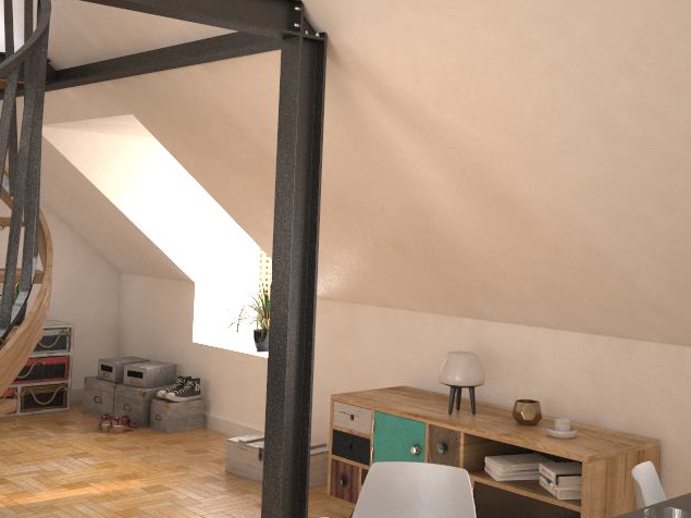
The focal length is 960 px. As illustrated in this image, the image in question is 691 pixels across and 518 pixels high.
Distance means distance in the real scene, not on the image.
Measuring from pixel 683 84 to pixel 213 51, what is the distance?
2.20 m

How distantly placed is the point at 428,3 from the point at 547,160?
2.74 ft

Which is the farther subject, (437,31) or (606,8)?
(437,31)

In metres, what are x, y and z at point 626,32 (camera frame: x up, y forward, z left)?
(0.73, 3.02, -0.91)

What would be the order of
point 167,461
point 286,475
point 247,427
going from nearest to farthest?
point 286,475
point 167,461
point 247,427

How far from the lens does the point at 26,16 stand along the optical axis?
14.8 ft

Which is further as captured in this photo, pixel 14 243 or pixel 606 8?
pixel 14 243

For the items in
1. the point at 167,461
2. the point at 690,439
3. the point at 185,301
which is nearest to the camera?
the point at 690,439

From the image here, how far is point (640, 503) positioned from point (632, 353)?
6.17ft

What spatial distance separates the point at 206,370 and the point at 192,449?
0.89 meters

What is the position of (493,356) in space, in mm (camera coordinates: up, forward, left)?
(-537, 5345, -820)

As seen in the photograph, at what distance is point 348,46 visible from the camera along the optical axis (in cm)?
395

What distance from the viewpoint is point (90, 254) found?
28.1ft

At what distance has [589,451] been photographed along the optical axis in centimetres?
425

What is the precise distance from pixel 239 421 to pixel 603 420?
3.24 meters

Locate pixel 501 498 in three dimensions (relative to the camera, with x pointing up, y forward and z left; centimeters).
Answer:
(-111, 453, -72)

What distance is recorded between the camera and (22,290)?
401cm

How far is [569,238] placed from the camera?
4.22 metres

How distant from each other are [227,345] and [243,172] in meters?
2.37

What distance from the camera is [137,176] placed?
7.40 meters

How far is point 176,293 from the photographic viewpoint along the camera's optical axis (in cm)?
799

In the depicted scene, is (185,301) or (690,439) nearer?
(690,439)

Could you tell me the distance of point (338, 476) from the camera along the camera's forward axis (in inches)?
214
